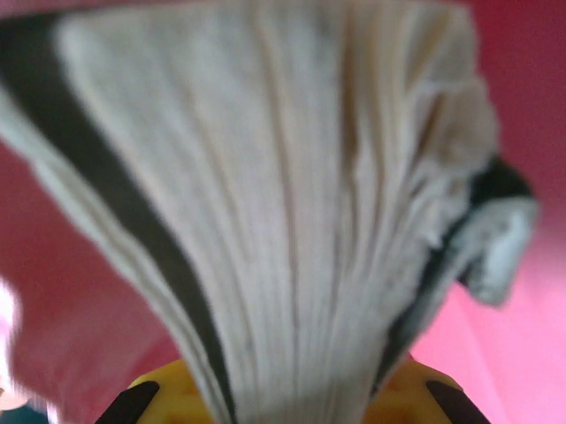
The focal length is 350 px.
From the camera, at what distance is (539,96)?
0.19 m

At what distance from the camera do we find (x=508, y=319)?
9.68 inches

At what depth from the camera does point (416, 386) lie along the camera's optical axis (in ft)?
0.20

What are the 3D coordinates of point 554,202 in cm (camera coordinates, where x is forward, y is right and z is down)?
(18.6, 14.6, -0.7)

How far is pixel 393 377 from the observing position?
6.3 cm

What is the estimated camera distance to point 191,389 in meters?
0.06

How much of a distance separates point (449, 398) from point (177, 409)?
0.04 metres

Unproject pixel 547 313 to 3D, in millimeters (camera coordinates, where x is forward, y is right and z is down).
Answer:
(221, 170, 62)

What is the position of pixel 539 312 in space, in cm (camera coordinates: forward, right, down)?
(22.6, 16.8, 6.3)

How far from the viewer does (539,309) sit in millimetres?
226

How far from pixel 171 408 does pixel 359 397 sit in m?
0.03

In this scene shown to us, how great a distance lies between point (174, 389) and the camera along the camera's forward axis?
0.06 m

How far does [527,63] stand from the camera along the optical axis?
0.652ft

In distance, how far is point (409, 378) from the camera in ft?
0.21
